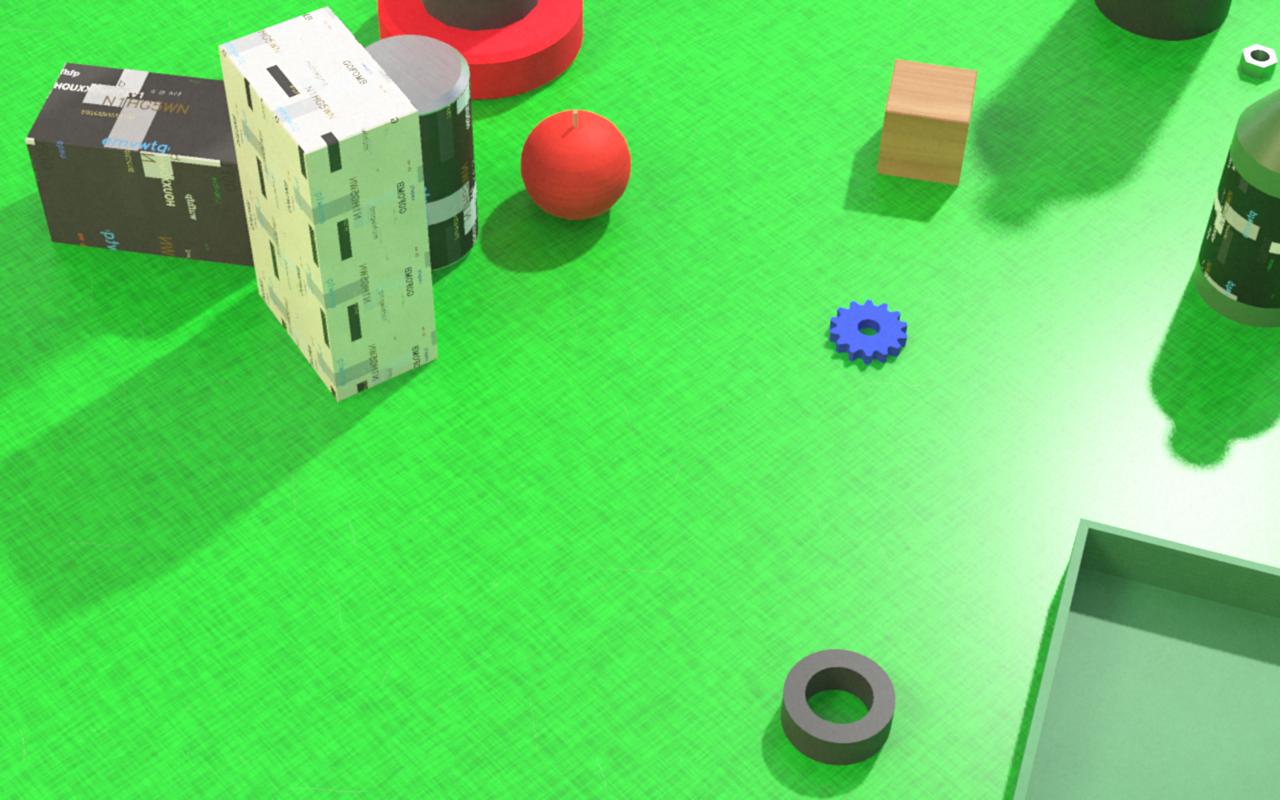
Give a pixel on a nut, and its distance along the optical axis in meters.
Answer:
(1258, 61), 1.332 meters

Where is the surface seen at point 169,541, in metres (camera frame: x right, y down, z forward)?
(-0.236, 0.071, 1.064)

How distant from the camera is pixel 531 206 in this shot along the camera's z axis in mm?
1233

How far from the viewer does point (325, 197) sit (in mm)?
1025

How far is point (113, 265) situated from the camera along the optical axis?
119.5 cm

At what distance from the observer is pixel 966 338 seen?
3.831 ft

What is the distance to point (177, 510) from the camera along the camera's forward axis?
3.536 ft

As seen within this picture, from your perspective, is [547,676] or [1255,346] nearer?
[547,676]

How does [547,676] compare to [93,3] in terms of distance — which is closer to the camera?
[547,676]

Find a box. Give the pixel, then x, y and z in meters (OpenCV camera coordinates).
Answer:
[333, 199], at (-0.148, -0.097, 1.029)

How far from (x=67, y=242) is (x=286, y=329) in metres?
0.147

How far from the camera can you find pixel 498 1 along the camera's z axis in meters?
1.272

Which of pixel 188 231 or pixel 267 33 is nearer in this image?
pixel 267 33

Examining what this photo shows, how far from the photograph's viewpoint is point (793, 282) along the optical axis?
3.920ft

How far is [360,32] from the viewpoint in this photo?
1.338 m

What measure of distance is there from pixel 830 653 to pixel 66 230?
50.5 centimetres

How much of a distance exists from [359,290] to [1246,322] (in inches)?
19.21

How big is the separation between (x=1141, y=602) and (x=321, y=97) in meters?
0.470

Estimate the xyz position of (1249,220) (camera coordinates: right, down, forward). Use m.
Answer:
(0.324, -0.095, 1.130)
